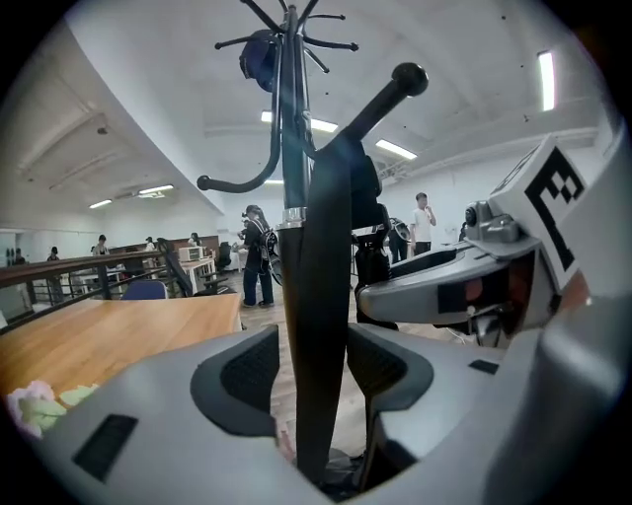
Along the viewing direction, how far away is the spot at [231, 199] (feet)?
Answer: About 15ft.
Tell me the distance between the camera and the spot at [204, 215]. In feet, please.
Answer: About 14ft.
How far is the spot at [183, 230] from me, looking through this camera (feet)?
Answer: About 13ft.
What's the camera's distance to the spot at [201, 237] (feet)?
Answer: About 14ft.
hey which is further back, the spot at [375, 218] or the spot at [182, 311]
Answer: The spot at [182, 311].
